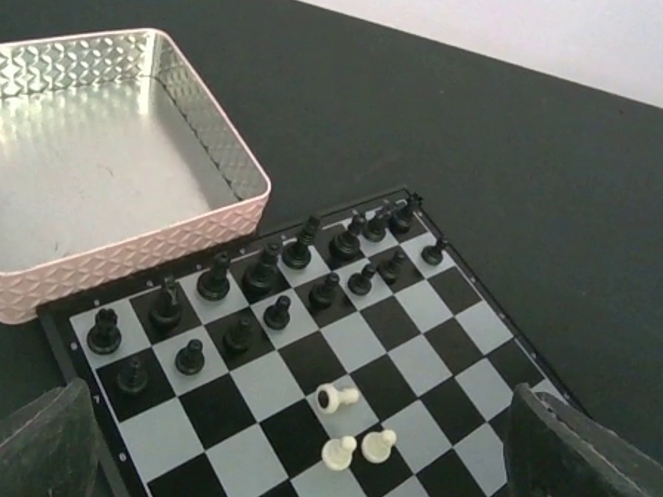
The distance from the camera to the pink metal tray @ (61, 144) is 38.3 centimetres.
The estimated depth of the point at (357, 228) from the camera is 39.7 centimetres.
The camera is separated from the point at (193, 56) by 49.1 centimetres.
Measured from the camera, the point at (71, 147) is 38.4 centimetres away.
